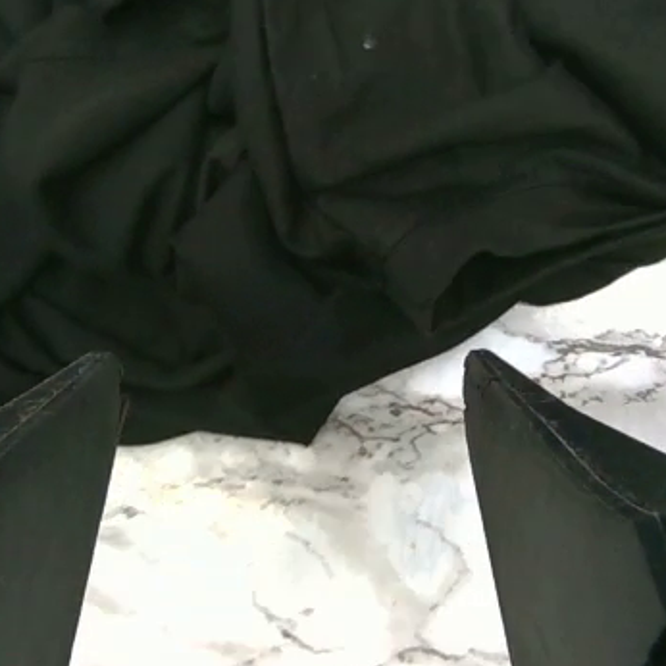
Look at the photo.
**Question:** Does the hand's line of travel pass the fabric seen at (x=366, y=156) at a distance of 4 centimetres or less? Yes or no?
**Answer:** Yes

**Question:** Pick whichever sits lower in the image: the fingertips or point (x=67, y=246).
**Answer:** The fingertips

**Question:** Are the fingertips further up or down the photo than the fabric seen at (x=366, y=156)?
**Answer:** Down

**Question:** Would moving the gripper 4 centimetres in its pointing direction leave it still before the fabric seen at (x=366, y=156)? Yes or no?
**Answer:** Yes

